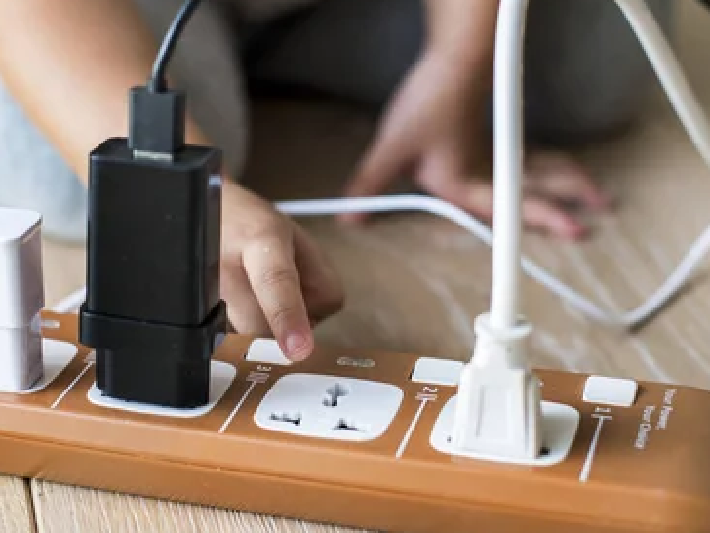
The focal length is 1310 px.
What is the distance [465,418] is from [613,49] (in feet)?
1.65

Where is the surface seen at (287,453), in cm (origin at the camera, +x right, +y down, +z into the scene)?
(-2, 7, 46)

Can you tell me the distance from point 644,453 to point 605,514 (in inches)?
1.1

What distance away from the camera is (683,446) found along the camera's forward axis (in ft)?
1.48

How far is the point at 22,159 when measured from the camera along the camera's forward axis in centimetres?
74

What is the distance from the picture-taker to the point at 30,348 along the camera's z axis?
0.48 meters

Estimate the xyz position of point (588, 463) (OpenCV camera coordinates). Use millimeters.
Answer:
(78, 66, 445)

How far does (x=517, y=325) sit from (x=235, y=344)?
137 millimetres

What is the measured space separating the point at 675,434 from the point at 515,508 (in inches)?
2.5

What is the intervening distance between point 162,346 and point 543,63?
0.50m

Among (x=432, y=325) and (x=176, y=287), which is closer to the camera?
(x=176, y=287)

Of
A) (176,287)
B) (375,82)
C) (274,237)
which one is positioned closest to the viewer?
(176,287)

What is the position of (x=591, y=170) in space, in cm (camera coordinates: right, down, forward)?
(15, -6, 83)

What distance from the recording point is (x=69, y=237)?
2.38 ft

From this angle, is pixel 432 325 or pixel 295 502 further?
pixel 432 325

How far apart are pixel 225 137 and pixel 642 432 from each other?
0.40 m

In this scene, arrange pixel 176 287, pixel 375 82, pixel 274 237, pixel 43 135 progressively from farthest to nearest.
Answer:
1. pixel 375 82
2. pixel 43 135
3. pixel 274 237
4. pixel 176 287

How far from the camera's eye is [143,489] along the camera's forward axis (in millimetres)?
486

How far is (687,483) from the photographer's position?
0.43 m

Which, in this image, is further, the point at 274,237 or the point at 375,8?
the point at 375,8

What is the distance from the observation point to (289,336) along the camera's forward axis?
20.1 inches

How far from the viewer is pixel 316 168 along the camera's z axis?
0.84 meters

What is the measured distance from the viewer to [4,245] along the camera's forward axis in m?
0.45
